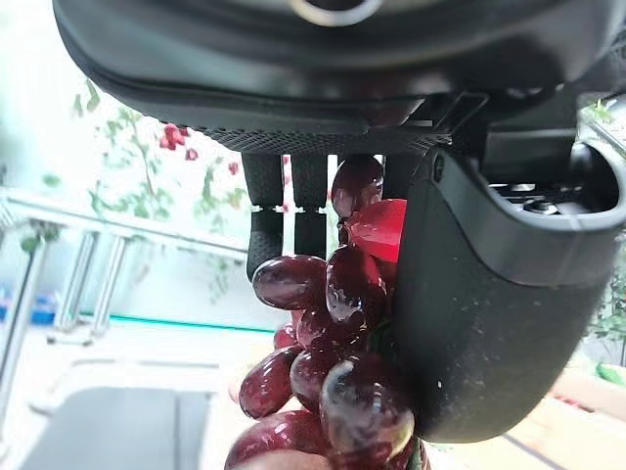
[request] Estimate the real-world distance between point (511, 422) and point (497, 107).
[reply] About 0.075 m, straight-line.
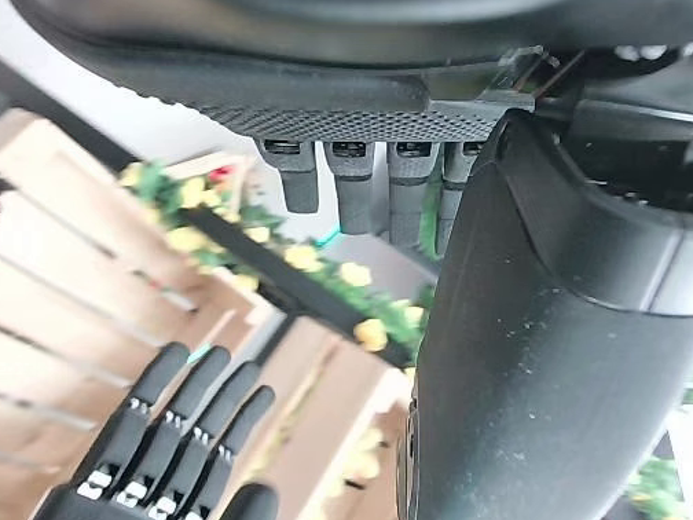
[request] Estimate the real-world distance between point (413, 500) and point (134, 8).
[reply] About 0.101 m, straight-line.
